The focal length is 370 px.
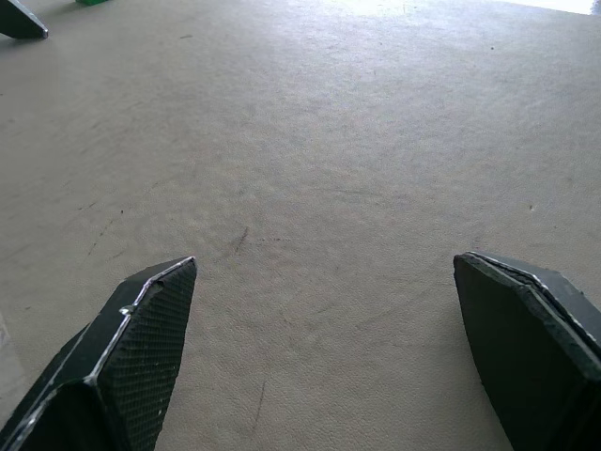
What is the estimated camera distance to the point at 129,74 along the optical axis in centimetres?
21.6

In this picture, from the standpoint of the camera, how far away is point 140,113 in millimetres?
181

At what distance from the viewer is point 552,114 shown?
0.15m

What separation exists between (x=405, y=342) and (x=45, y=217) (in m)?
0.14

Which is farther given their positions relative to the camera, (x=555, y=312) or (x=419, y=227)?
(x=419, y=227)

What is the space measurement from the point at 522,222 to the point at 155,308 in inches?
4.32

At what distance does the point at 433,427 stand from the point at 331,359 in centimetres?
2.7

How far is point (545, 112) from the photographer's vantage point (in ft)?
0.49

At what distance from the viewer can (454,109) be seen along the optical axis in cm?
15.7

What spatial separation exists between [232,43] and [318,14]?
0.06 meters

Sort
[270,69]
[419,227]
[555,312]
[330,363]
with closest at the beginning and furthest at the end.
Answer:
[555,312] < [330,363] < [419,227] < [270,69]

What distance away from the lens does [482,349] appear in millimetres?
79

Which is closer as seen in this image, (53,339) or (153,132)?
(53,339)

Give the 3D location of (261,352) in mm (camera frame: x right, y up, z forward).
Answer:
(-9, -33, 97)

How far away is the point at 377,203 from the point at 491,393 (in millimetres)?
67

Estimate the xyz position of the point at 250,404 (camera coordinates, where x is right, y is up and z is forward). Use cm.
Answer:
(-1.1, -4.3, 8.9)

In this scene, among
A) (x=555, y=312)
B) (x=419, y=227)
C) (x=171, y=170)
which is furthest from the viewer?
(x=171, y=170)

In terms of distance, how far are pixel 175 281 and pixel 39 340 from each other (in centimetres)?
5.4

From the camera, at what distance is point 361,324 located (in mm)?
100

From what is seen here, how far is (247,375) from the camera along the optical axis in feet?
0.31

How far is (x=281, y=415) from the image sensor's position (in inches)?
3.41

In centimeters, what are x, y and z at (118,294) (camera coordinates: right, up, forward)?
(-3.5, -1.4, 7.3)

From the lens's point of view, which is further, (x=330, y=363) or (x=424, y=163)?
(x=424, y=163)
